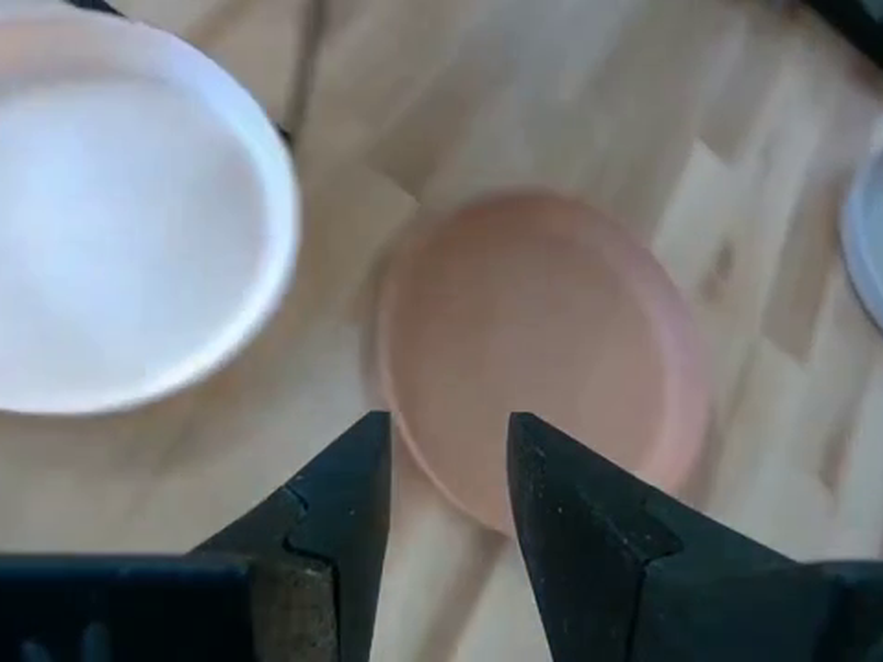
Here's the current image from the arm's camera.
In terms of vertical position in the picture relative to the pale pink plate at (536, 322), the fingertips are further down.
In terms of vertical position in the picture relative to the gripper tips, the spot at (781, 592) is further down.
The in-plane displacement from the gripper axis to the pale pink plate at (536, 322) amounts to 6.3 centimetres right and 5.0 centimetres down.
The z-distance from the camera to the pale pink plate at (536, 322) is 33.0 centimetres.
